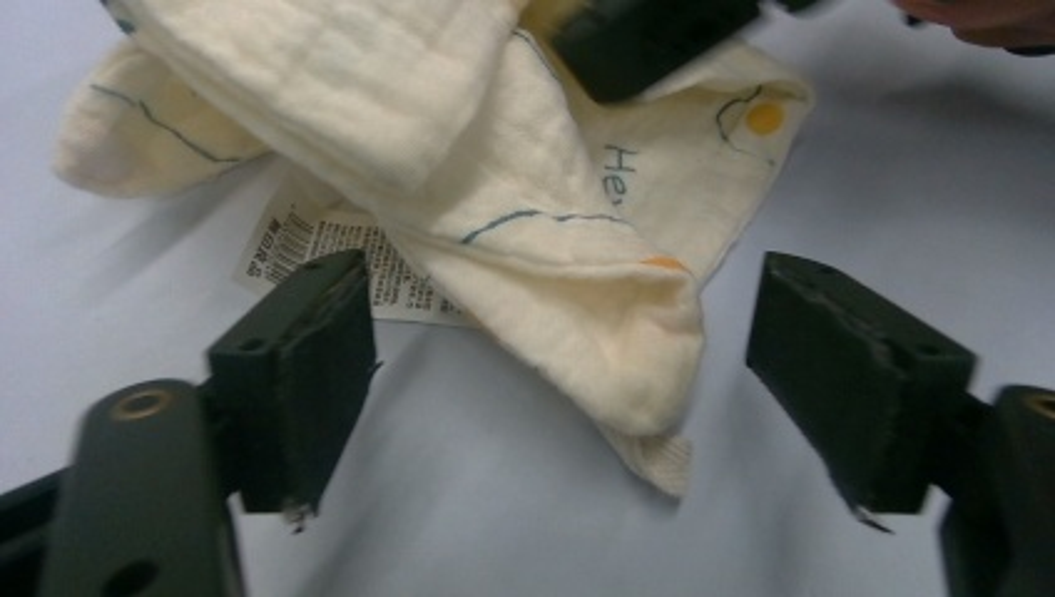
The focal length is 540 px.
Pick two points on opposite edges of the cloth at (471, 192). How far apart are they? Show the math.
Actual size ≈ 14.1 cm
Opposite edges: (96, 71), (712, 270)
Size in the image = √((712 - 96)² + (270 - 71)²) = 647 px
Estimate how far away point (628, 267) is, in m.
0.091
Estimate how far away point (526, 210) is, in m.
0.097
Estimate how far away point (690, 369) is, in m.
0.092
